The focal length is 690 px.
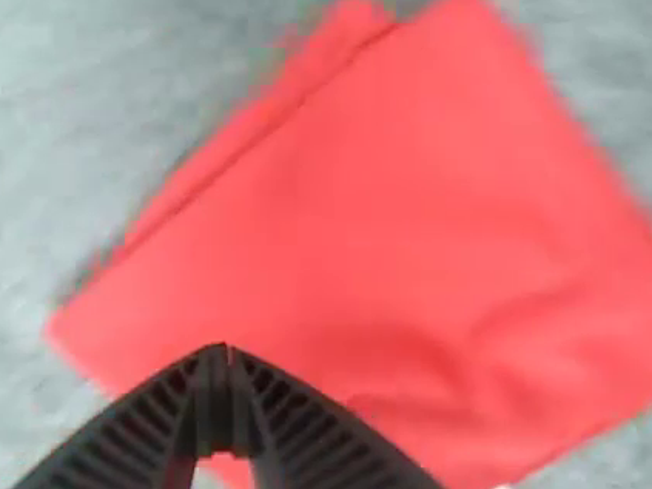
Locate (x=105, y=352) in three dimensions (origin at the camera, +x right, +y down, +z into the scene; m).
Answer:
(-0.079, 0.039, 0.243)

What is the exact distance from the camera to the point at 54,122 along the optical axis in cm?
24.0

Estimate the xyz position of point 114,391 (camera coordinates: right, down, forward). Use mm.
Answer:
(-76, 53, 245)

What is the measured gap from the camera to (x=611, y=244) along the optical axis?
23.8 cm

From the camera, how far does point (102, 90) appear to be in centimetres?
23.9

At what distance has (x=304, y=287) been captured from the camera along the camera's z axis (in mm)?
241

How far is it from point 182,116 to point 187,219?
0.037 metres

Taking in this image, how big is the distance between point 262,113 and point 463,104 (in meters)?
0.067

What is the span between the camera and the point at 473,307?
24.0cm

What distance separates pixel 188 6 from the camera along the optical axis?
23.7 centimetres

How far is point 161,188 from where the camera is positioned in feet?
0.798

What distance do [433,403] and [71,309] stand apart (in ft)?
0.432

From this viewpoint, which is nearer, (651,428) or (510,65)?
(510,65)

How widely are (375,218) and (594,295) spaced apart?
7.6 centimetres

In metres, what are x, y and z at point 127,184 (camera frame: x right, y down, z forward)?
(-0.071, -0.021, 0.243)

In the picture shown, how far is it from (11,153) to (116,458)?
0.178 m

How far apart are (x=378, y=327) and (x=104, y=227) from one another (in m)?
0.104

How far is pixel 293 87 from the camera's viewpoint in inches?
9.40

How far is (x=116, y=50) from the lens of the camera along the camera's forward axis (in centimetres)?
23.8
